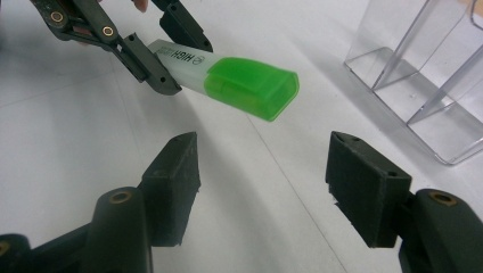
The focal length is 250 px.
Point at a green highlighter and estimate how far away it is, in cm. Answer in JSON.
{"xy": [244, 82], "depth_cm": 10.9}
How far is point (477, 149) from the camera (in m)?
0.186
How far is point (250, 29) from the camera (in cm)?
27.5
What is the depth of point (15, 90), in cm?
23.0
